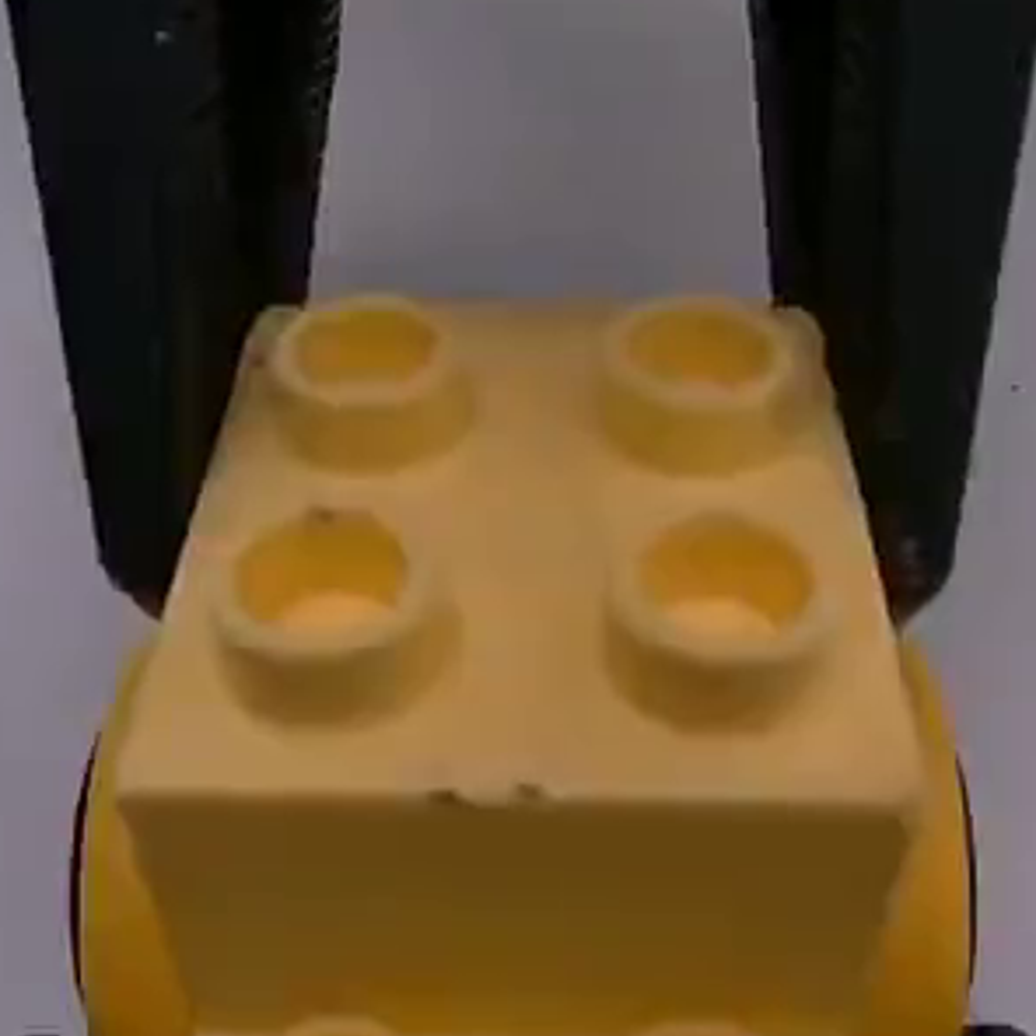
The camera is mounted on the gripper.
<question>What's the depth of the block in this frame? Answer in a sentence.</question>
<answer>Looking through the camera, the block is about 6.7 cm away.</answer>
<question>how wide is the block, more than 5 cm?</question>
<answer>No.</answer>
